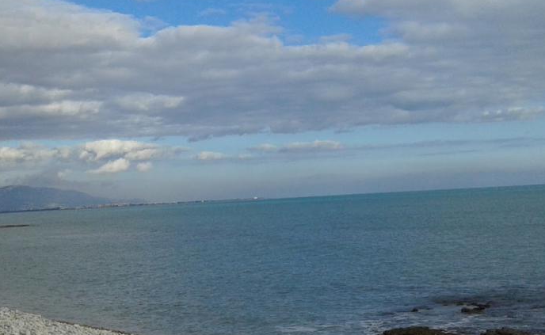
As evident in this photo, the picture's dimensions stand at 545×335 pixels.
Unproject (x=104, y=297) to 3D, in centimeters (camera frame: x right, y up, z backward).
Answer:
(-1073, -820, -4243)

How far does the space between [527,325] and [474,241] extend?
44.3m

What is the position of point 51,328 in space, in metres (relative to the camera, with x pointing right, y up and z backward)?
(-7.32, -5.30, -22.14)

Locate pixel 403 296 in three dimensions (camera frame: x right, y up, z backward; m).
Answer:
(7.63, -7.49, -39.85)

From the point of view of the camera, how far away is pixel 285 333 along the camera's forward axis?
99.9 ft

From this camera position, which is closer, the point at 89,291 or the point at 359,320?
the point at 359,320

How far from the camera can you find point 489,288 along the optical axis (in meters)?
41.4

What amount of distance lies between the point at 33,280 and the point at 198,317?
897 inches

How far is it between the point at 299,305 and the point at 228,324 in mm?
5887

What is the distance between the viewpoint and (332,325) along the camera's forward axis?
32.2 metres

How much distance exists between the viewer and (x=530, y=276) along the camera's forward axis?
149ft

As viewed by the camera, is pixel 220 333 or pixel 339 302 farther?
pixel 339 302

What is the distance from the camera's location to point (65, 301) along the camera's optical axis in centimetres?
4090

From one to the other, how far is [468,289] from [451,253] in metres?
21.7

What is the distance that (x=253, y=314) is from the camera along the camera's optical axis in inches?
1401

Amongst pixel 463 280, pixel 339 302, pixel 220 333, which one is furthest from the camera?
pixel 463 280

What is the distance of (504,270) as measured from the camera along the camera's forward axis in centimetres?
4899

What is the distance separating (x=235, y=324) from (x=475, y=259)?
30.1 metres

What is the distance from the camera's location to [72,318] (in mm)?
34719

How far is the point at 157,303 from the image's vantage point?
3975cm

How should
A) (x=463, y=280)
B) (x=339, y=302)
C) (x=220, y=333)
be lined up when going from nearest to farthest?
(x=220, y=333)
(x=339, y=302)
(x=463, y=280)

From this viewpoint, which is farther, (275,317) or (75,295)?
(75,295)

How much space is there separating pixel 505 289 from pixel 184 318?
63.8ft
